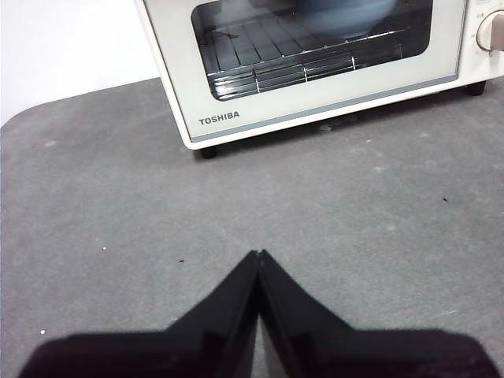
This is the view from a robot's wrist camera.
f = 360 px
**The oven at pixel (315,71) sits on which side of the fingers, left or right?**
right

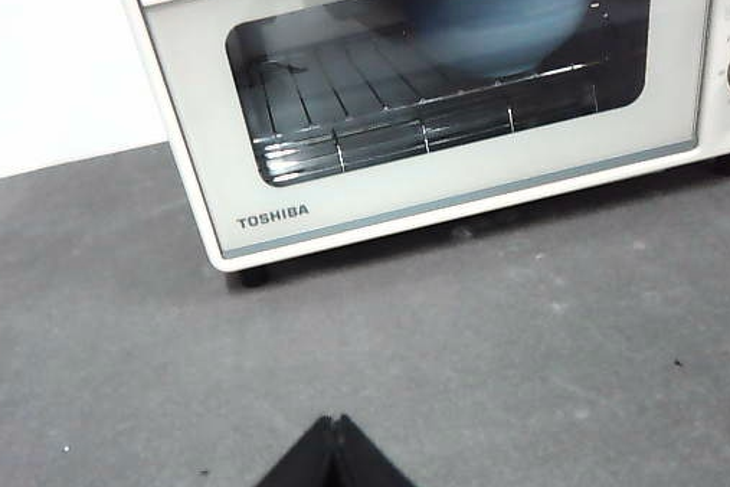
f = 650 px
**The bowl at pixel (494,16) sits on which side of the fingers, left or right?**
right

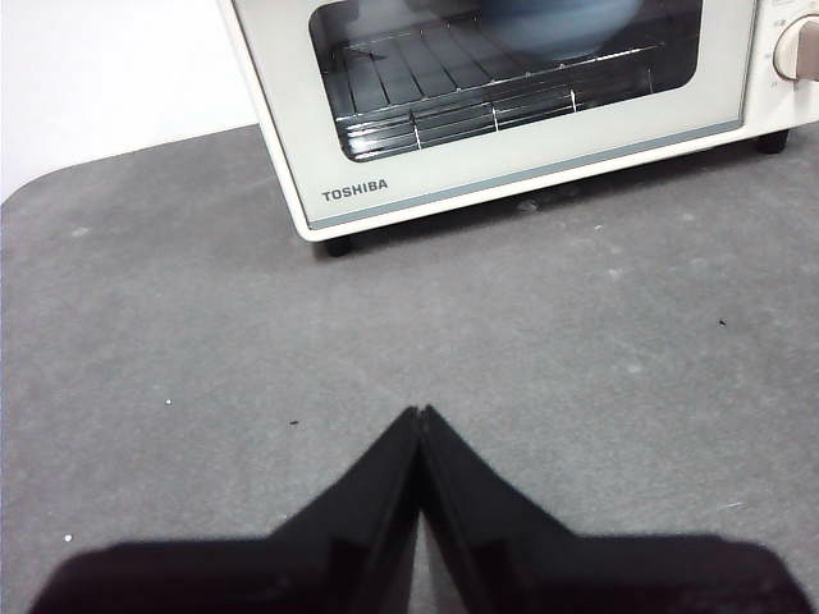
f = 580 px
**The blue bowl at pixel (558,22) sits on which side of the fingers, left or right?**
right

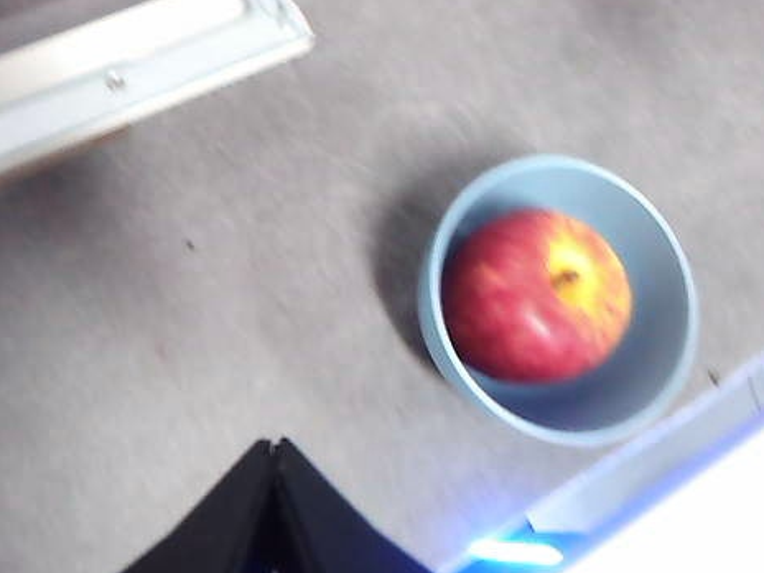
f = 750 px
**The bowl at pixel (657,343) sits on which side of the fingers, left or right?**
right

